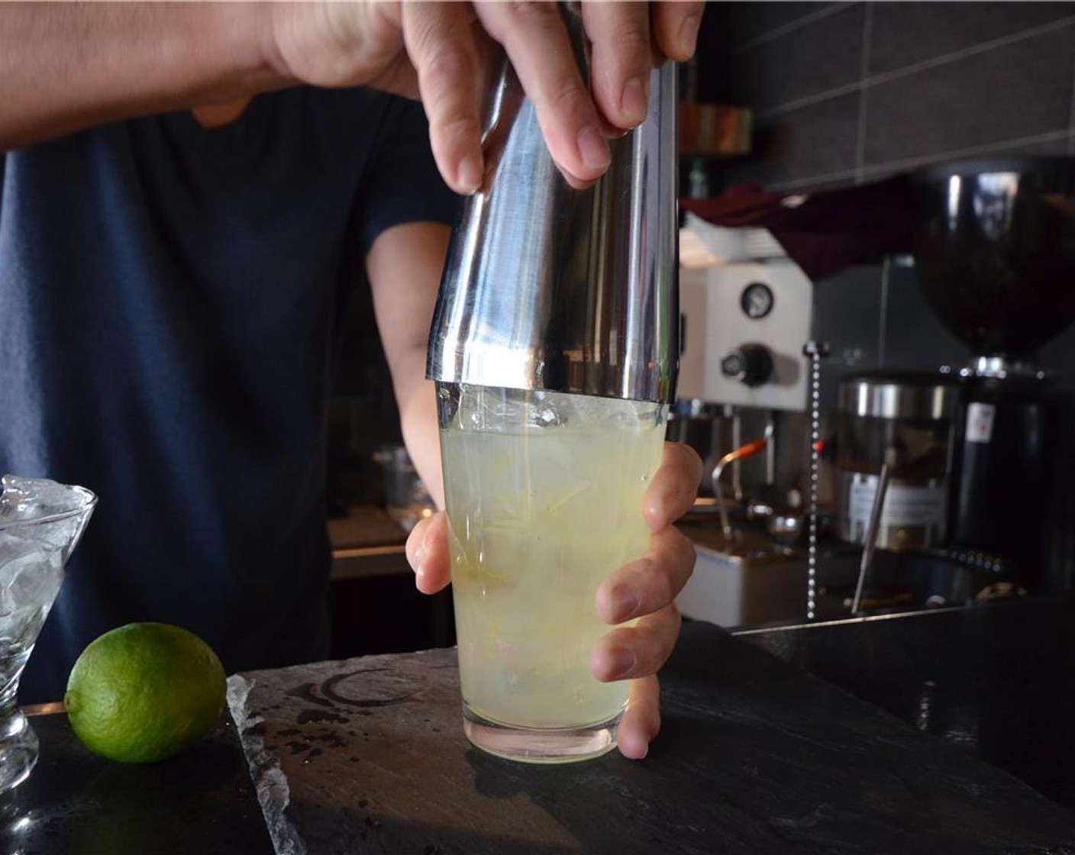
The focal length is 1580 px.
What is the distance between the camera and the stainless steel canister seen at column 908, row 449, in m? A rough figure will do.
Answer: 1.3
Of point column 776, row 601 and the pale yellow liquid in glass seen at column 540, row 563, which lies nearer to the camera?
Answer: pale yellow liquid in glass seen at column 540, row 563
How far is point column 960, row 21 beyond point column 601, row 321 as seen from the camera, in m? A rough figure will do.
Answer: 1.1
Compute the depth of the lime seen at column 145, row 692 in camera coordinates. In m, please. A rough figure will do.
Answer: 0.6
Distance of point column 727, row 397 from the lens, in m? A rough figure will do.
Answer: 1.8
